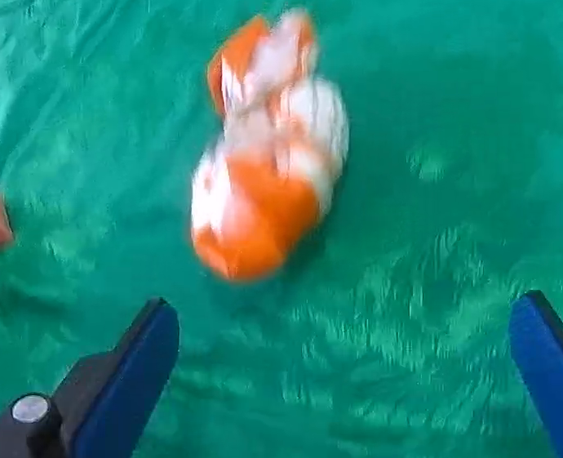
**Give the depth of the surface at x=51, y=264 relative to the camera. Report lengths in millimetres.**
193 mm

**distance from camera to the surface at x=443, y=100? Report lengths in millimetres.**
174 mm

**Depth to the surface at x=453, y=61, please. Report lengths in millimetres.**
182 mm

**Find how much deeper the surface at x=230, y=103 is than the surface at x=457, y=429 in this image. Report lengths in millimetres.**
49 mm

